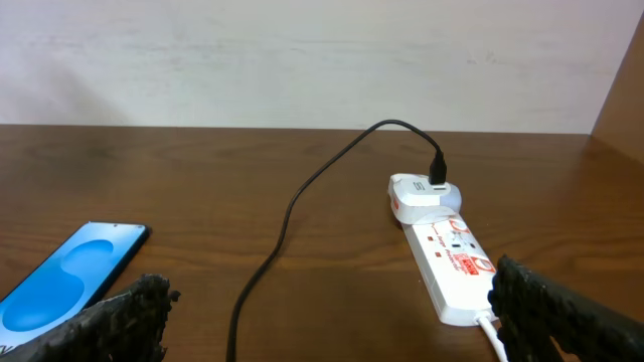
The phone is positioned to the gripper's left.
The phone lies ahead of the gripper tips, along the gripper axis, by 14.8cm.
